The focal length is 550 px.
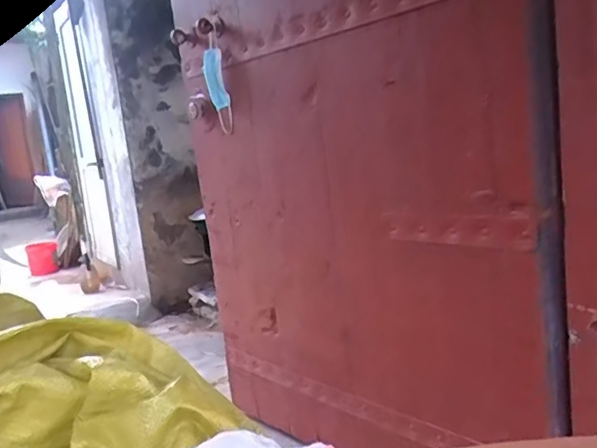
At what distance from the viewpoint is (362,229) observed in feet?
3.885

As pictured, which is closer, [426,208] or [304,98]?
[426,208]

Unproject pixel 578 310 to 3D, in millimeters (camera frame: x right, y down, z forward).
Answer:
(458, 141, 901)

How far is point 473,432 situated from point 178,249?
191.1cm

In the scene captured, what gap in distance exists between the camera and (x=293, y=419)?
1.618 meters

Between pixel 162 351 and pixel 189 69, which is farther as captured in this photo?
pixel 189 69

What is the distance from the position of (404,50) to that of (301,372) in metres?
0.902

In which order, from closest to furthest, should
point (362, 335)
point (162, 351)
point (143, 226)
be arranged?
1. point (162, 351)
2. point (362, 335)
3. point (143, 226)

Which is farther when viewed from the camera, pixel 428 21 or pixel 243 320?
pixel 243 320

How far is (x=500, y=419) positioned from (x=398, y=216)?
445 mm

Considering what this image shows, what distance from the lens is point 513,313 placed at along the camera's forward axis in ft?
3.069

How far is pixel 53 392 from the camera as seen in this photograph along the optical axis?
475 millimetres

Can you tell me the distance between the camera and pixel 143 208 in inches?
107.61

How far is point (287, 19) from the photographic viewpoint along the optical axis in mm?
1209

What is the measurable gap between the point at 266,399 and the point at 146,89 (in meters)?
1.578

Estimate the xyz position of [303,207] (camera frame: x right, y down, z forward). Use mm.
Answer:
(11, -39, 1285)

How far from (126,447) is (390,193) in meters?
0.786

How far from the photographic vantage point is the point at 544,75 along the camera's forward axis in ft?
2.599

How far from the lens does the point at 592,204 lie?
2.714 feet

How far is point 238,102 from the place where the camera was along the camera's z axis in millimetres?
1405

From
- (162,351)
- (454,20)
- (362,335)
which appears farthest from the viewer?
(362,335)

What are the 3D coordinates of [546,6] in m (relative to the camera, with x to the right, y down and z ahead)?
(0.344, -0.302, 0.763)

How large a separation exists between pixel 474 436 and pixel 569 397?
0.260 m
